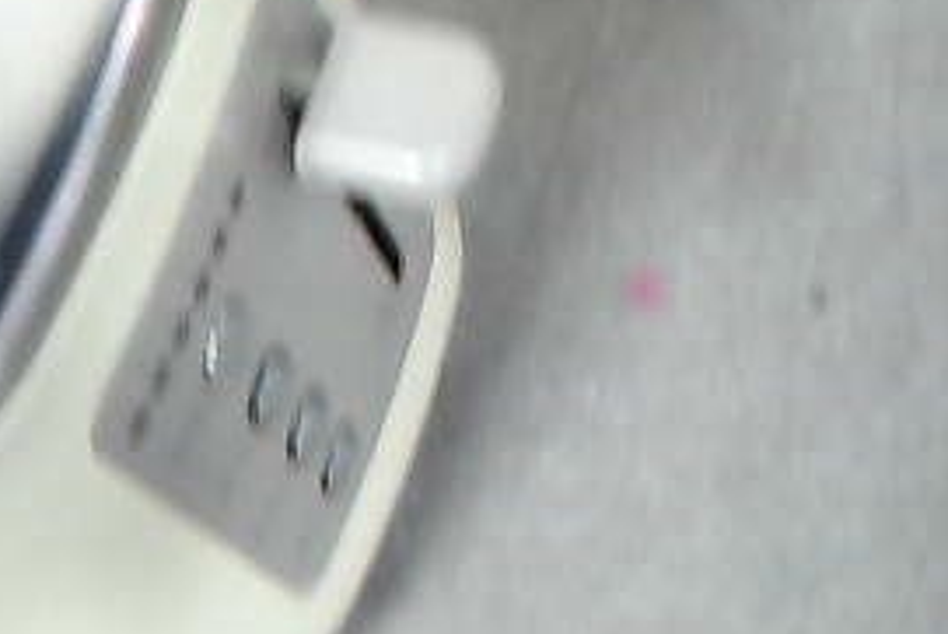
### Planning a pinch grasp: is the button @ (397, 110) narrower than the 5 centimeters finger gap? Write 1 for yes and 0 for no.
1

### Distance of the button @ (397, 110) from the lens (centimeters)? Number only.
23.8

